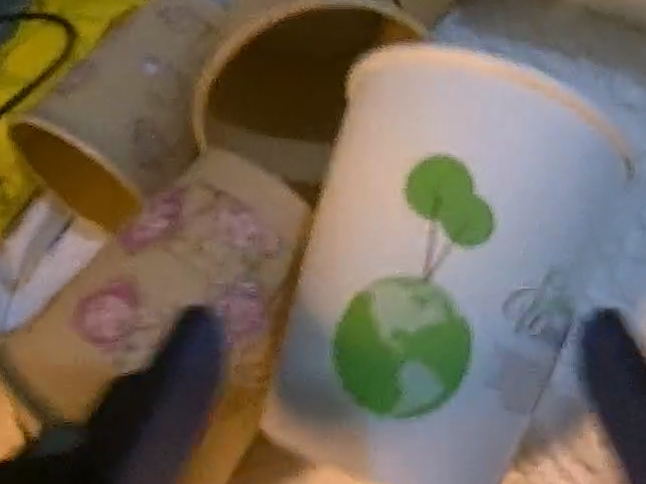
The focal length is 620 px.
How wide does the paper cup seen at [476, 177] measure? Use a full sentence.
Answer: The breadth of the paper cup seen at [476, 177] is about 5.4 cm.
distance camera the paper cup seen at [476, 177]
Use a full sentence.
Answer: From the look of it, the paper cup seen at [476, 177] is 11.0 cm from the camera.
